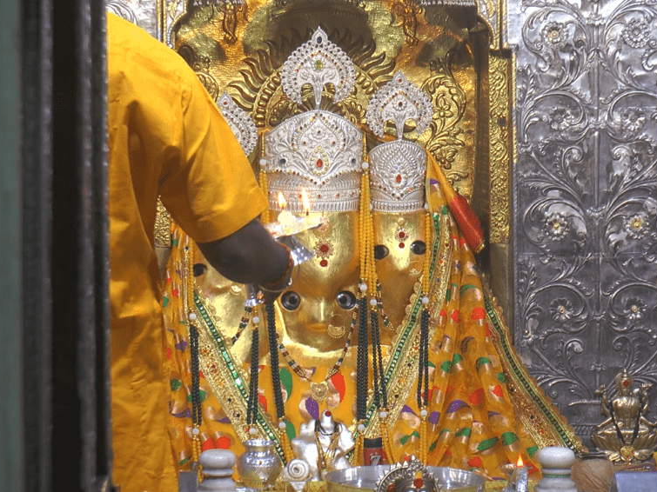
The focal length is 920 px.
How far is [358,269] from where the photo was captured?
4.10 metres

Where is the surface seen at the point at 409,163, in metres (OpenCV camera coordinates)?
(0.36, -0.36, 4.02)

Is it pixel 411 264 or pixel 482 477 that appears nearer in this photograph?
pixel 482 477

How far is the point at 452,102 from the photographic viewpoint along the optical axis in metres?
4.32

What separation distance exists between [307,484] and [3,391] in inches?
105

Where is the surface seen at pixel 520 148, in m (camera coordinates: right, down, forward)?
(0.83, -0.42, 3.92)

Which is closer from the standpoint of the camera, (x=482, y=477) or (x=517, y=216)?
(x=482, y=477)

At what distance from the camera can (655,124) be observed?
3.91m

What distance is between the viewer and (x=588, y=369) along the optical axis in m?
3.94

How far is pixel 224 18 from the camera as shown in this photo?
13.8 ft

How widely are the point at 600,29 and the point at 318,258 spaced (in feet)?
5.16

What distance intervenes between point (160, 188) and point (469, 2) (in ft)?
8.76

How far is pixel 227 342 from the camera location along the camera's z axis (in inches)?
155

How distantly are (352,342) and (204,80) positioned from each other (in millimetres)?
1359

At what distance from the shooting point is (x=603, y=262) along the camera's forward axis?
3.94m

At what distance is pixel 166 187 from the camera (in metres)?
1.56

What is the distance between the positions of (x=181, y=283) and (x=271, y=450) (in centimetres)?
112

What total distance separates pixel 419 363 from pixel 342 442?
49 centimetres

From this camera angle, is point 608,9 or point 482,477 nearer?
point 482,477

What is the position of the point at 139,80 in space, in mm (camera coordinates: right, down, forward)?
(-291, -255, 1422)

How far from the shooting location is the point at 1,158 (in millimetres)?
344
